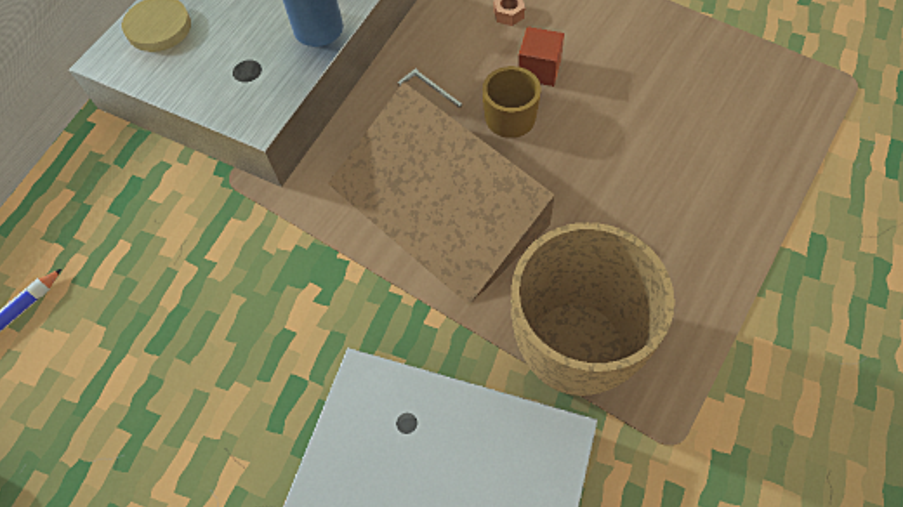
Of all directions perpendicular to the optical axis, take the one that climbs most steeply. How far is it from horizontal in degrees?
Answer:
27
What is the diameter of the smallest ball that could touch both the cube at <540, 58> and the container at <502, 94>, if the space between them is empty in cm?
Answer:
1.3
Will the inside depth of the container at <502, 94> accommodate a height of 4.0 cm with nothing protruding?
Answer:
no
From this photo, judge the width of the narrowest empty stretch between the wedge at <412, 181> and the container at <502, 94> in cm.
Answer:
2.5
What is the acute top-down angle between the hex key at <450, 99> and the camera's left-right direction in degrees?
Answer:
44
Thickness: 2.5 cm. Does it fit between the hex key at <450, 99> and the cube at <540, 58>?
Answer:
yes
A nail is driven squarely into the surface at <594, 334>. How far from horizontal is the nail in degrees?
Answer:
90
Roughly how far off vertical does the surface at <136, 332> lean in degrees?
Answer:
90
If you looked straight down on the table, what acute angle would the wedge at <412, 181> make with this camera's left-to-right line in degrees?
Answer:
44
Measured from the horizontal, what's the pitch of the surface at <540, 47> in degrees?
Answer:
1
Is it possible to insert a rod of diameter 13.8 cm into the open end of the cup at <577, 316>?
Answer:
no
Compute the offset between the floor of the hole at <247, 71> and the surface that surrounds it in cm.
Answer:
1.3
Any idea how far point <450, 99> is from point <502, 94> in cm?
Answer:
3.3
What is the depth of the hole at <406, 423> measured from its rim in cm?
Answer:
0.9
